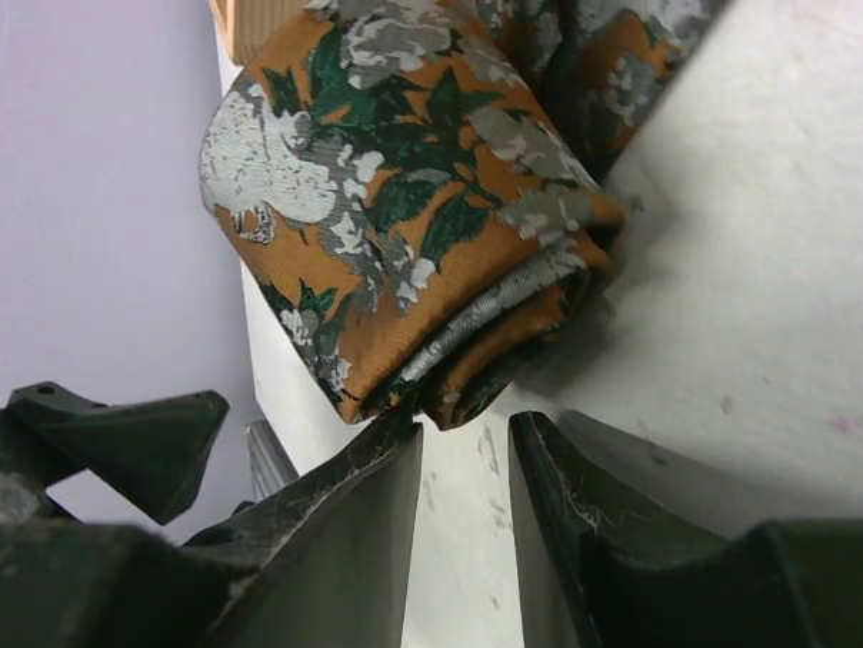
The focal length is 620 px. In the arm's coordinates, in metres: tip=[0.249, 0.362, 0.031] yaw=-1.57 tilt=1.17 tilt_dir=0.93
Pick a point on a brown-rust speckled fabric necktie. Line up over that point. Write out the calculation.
Brown-rust speckled fabric necktie: at (423, 125)
Going straight down, the gripper lands at: (539, 402)
Error right in the image ≈ 0.020 m (measured in the arm's xy plane; from this camera angle, the point appears left of the landing spot)
Error up in the image ≈ 0.065 m
Image right, in the arm's axes = (cos(yaw), sin(yaw)) = (cos(-1.57), sin(-1.57)) = (0.001, -1.000)
Image up, in the arm's axes = (-sin(yaw), cos(yaw)) = (1.000, 0.001)
Move = error right × image right + error up × image up = 0.020 × (0.001, -1.000) + 0.065 × (1.000, 0.001) = (0.065, -0.020) m
Target = tip + move = (0.249, 0.362) + (0.065, -0.020) = (0.314, 0.342) m
Length of the move = √(0.065² + (-0.020)²) = 0.068 m
Lined up before moving (within 0.02 m)? 0.068 ≥ 0.02, so no
